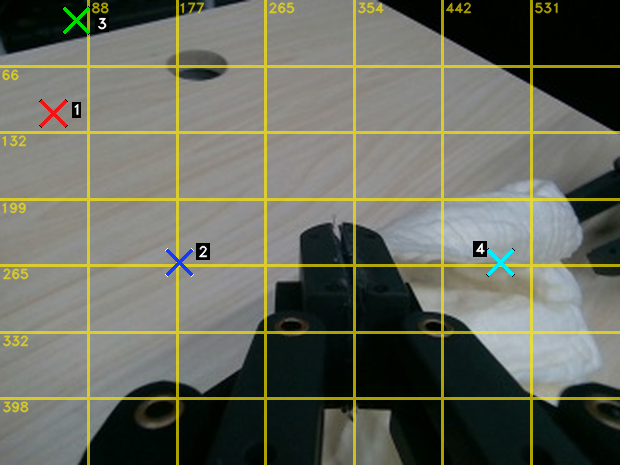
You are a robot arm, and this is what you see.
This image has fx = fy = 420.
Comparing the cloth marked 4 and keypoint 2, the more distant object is keypoint 2.
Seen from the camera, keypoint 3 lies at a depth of 1.629m.
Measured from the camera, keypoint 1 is 0.288m away.
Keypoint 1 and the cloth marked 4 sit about 0.298m from each other.
